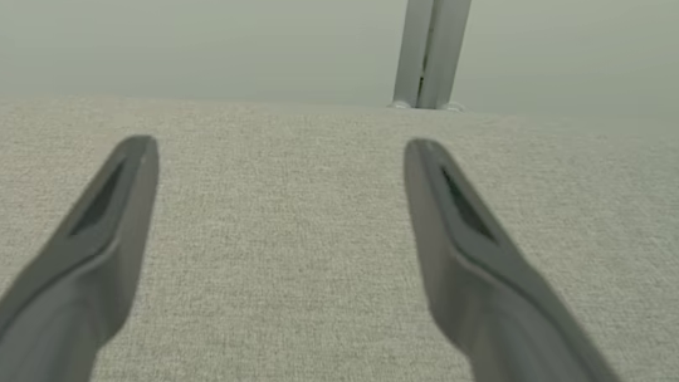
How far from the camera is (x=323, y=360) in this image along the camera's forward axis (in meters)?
0.273

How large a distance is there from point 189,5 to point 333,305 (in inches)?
21.48

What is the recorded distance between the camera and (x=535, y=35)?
798 millimetres

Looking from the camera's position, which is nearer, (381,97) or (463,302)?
(463,302)

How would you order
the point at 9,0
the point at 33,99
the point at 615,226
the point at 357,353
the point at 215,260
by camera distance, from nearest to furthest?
1. the point at 357,353
2. the point at 215,260
3. the point at 615,226
4. the point at 33,99
5. the point at 9,0

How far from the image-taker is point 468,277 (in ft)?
0.272

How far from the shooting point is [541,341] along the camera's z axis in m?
0.074

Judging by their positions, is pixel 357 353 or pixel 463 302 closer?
pixel 463 302

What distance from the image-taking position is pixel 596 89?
33.50 inches

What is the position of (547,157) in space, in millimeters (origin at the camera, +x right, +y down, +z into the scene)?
(144, -25, 447)

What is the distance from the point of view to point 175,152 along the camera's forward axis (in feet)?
1.312

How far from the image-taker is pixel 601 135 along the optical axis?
0.498 m

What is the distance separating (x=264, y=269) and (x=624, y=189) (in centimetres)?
24.6

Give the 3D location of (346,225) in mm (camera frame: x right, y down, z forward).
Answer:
(4, 18, 349)

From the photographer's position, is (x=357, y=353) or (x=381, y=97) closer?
(x=357, y=353)

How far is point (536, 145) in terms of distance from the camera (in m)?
0.466

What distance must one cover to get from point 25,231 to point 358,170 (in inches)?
8.08

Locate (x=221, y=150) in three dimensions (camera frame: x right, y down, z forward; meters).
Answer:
(-0.078, -0.028, 0.408)

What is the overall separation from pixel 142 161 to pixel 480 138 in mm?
399

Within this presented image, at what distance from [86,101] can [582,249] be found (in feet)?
1.197

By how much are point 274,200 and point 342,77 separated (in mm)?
470

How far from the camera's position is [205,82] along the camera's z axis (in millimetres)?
787

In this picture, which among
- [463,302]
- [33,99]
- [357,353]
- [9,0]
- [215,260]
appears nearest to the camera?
[463,302]
